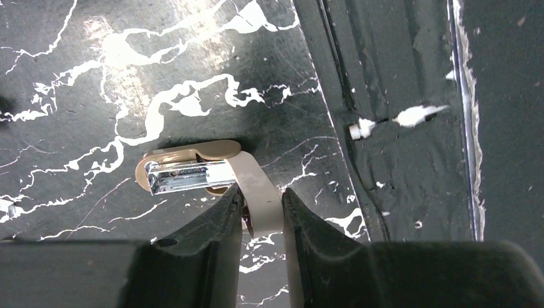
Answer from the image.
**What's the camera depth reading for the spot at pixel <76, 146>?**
About 18.6 cm

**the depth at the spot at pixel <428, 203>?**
About 20.4 cm

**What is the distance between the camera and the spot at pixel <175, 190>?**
About 17.1 cm

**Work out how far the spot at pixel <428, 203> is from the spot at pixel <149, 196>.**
About 20.6 cm

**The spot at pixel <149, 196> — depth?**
About 20.3 cm

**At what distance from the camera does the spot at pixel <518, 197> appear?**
About 19.5 cm

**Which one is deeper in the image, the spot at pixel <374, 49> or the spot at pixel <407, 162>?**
The spot at pixel <407, 162>

